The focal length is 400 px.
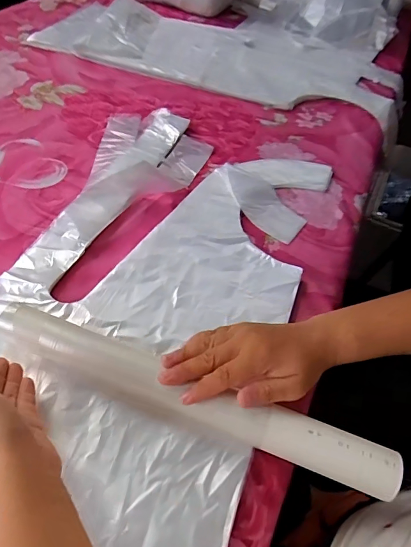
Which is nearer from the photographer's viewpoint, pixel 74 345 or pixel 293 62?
pixel 74 345

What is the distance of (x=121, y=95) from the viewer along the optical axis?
28.57 inches

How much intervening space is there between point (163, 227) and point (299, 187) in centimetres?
23.0

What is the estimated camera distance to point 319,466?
1.076ft

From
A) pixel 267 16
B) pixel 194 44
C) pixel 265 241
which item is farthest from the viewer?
pixel 267 16

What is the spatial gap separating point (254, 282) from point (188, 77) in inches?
19.95

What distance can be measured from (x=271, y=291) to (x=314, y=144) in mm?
354

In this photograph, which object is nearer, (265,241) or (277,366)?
(277,366)

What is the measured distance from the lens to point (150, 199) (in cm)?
54.9

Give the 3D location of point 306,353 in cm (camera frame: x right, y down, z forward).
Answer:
(8.3, 6.8, 34.2)

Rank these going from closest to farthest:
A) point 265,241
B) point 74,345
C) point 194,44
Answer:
point 74,345, point 265,241, point 194,44

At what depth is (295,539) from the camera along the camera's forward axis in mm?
389

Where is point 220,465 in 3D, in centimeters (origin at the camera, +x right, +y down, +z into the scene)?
(1.1, 16.0, 33.2)

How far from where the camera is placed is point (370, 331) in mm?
362

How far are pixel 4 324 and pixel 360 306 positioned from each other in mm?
335

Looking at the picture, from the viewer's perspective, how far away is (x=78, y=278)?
440 mm

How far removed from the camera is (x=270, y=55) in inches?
35.21

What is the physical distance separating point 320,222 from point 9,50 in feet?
2.29

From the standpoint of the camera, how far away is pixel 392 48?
40.68 inches

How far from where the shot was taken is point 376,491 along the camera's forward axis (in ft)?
1.06

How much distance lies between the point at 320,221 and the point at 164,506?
1.346ft

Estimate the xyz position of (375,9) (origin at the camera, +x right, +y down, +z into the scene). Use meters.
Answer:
(0.394, -0.619, 0.979)

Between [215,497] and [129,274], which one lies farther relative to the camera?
[129,274]
